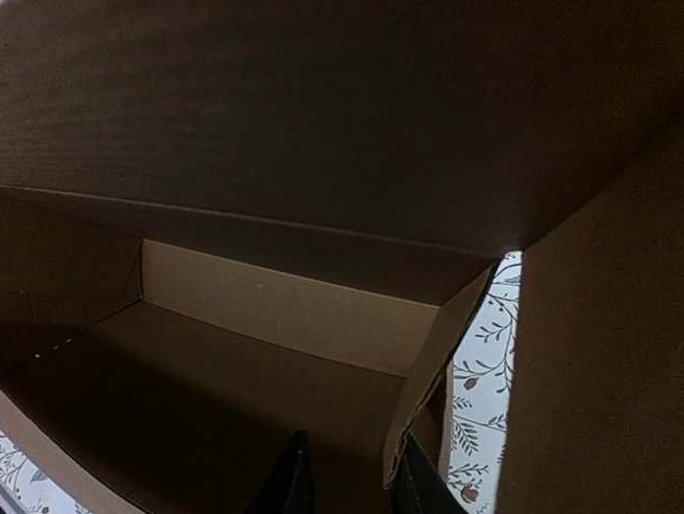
Is the spot at x=457, y=482 farther from the camera than the spot at x=495, y=312? True or false?
false
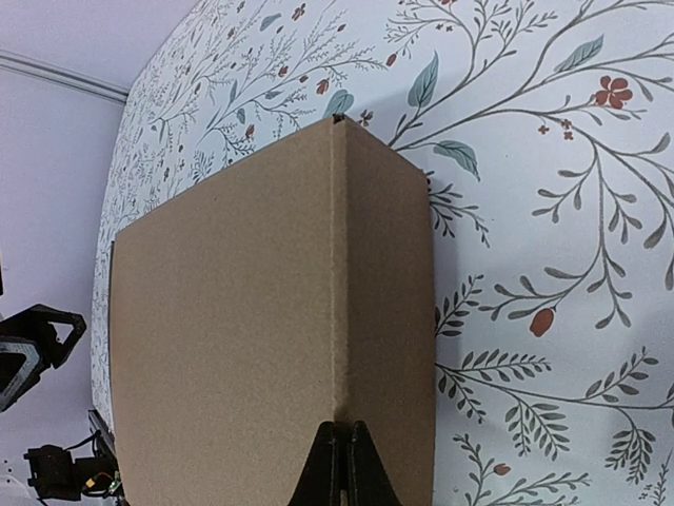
Is the spot at x=119, y=86 farther from the camera than the spot at x=471, y=147? True or false?
true
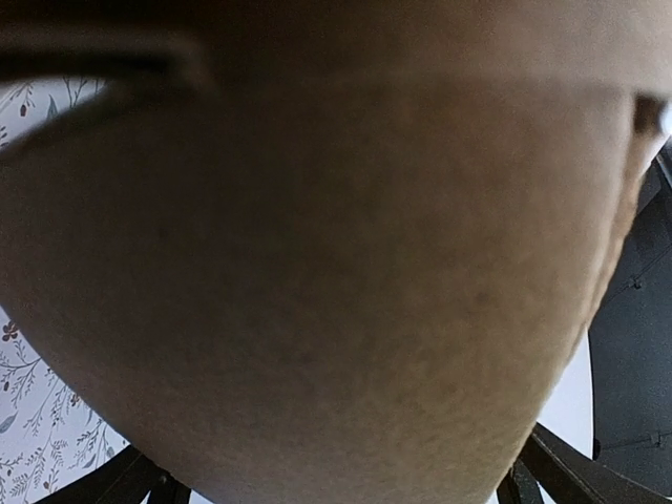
Is the spot at x=65, y=449 farther from the camera than the spot at x=61, y=103? True or false?
true
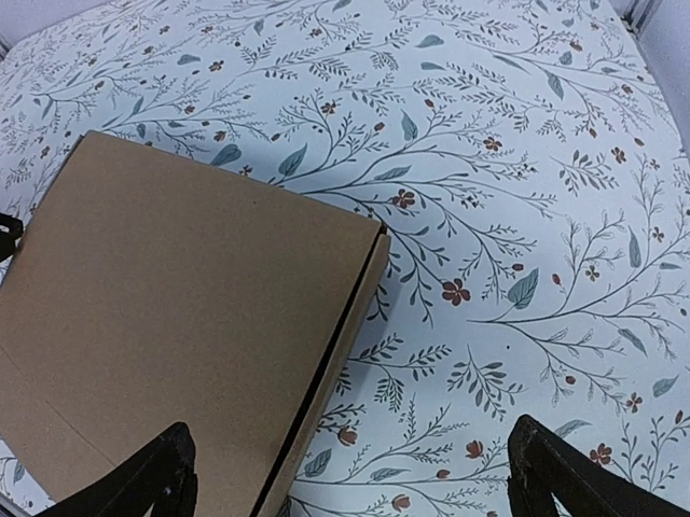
Is the spot at x=263, y=295 farther from the camera than the spot at x=488, y=170? True or false?
false
